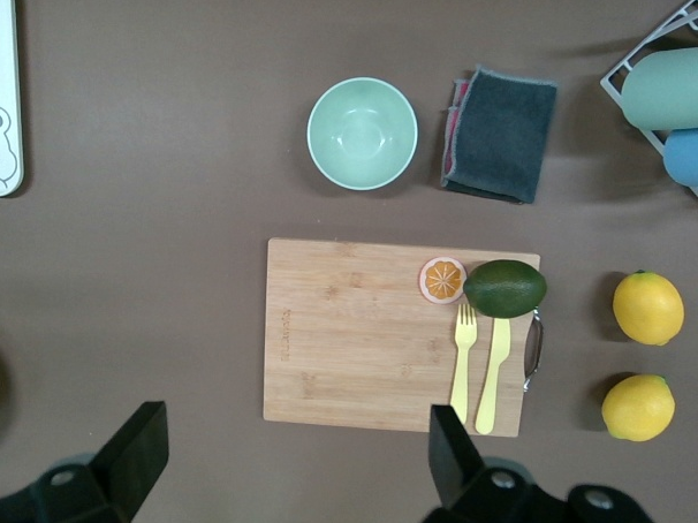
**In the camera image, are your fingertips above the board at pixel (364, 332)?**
no

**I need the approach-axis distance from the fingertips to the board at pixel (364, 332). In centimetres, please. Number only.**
38.4

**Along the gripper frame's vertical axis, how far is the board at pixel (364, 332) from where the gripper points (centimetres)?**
down: 8.4

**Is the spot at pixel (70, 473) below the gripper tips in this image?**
yes

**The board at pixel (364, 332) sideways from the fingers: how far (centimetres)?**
right: 5.5

